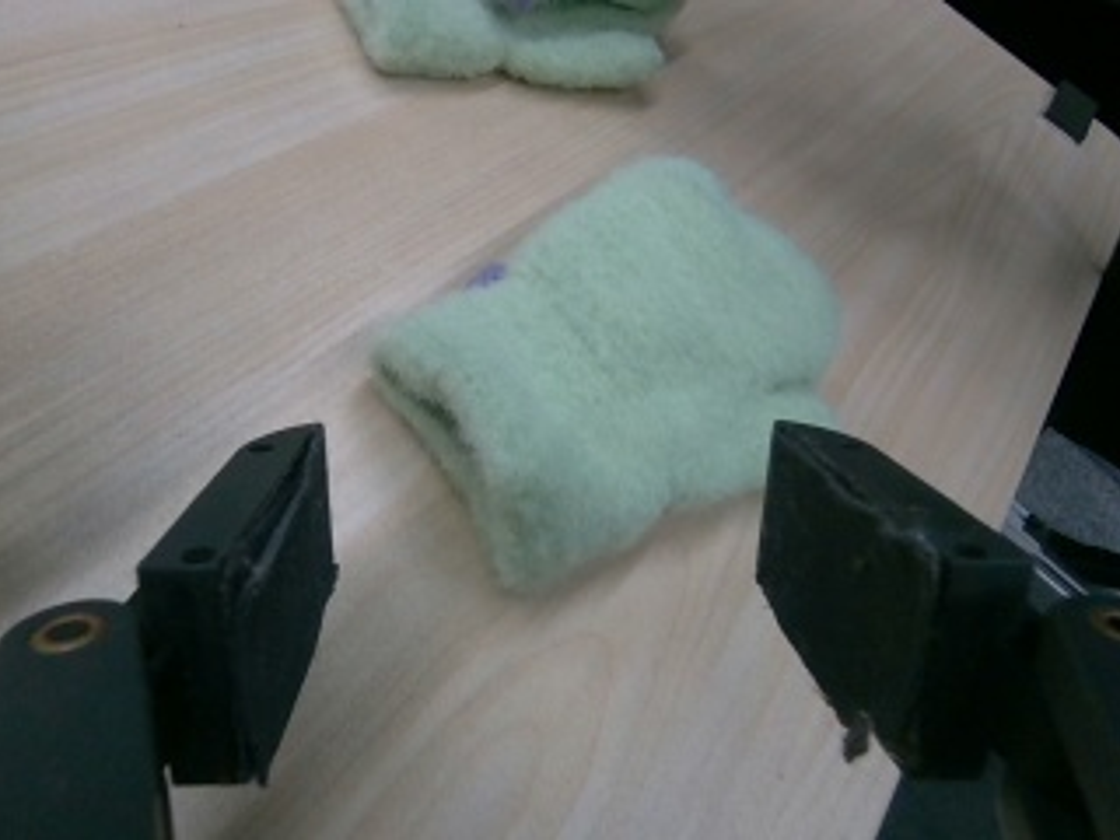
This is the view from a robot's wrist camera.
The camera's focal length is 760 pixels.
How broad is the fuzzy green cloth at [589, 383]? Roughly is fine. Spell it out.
Seven centimetres.
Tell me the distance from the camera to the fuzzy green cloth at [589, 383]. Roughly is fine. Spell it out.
Fifteen centimetres.
